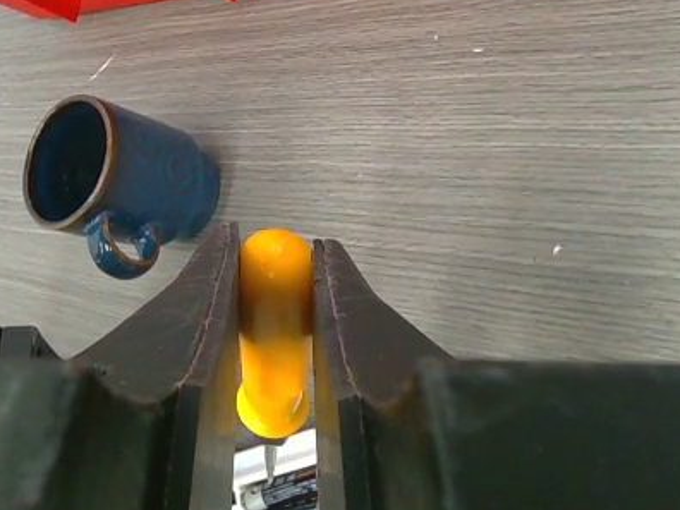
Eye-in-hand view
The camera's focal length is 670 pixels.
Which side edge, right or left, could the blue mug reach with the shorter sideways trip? Left.
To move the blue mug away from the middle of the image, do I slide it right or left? Left.
